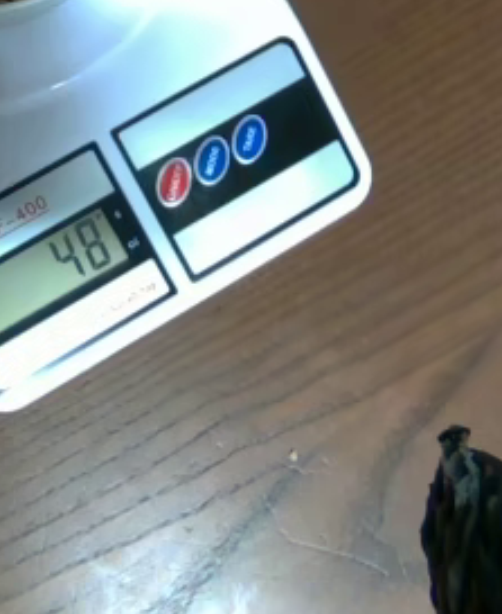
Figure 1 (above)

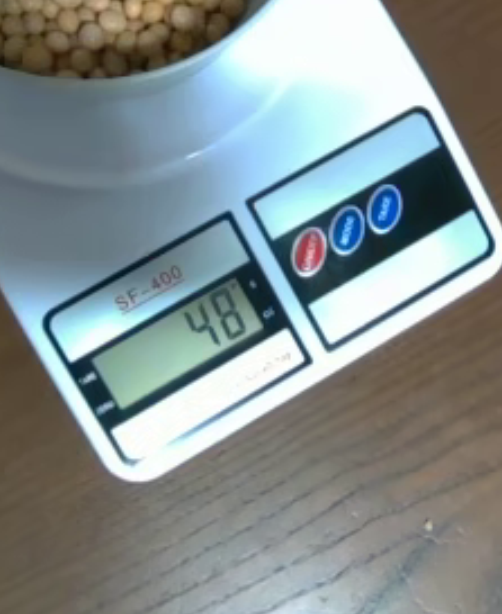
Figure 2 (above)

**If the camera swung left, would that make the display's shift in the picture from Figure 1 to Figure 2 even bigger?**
yes

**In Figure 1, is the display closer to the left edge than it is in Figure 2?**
yes

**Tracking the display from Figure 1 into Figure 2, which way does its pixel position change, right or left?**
right

